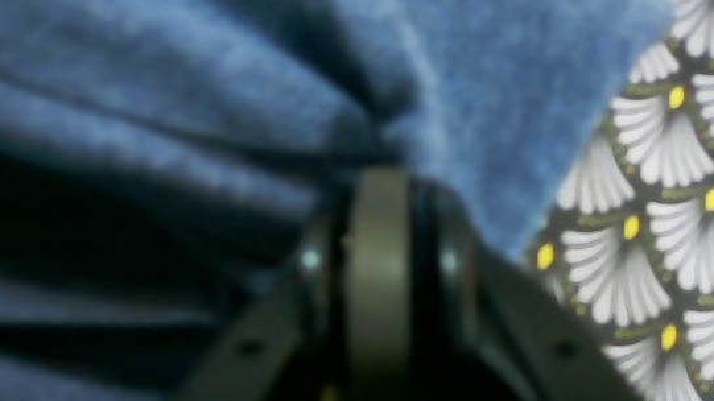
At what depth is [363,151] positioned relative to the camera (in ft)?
0.41

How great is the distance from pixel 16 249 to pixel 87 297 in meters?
0.01

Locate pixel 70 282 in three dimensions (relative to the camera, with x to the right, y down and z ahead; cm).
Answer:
(-5.1, 1.5, 13.4)

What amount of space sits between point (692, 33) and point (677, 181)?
1.69 inches

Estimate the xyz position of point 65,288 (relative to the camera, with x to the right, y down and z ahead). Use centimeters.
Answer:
(-5.2, 1.6, 13.4)

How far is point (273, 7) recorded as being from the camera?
0.12 metres

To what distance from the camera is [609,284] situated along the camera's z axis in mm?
170

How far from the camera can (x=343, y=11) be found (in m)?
0.12

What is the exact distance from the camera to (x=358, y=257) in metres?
0.09

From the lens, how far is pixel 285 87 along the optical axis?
12.4cm

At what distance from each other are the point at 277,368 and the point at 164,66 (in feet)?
0.21

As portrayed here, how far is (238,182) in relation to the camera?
12.5 cm

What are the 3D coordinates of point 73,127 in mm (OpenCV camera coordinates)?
(-46, -11, 124)

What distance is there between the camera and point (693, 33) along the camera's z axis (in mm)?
197

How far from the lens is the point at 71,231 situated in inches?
5.33
